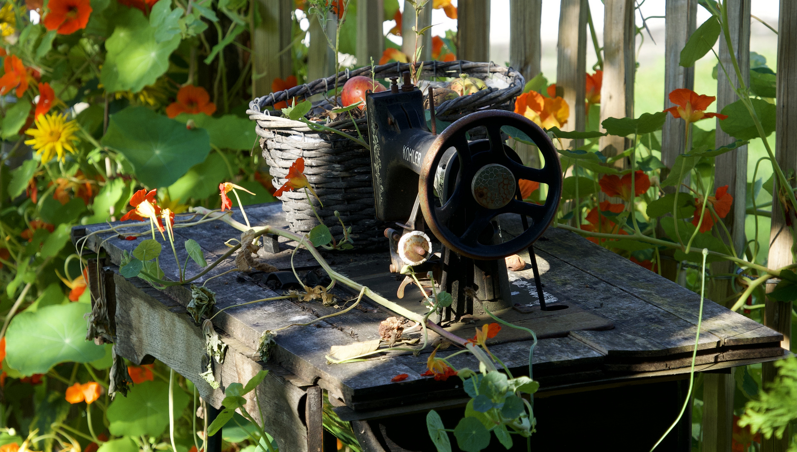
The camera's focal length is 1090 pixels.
**which is deeper the vintage sewing machine at (x=457, y=194) or the wicker basket at (x=350, y=158)**
the wicker basket

**Please identify which of the woven basket rim at (x=390, y=72) and the sewing machine hand wheel at (x=487, y=185) is nearest the camera.**
the sewing machine hand wheel

**depth of point (x=107, y=322)
Round it.**
1.4 meters

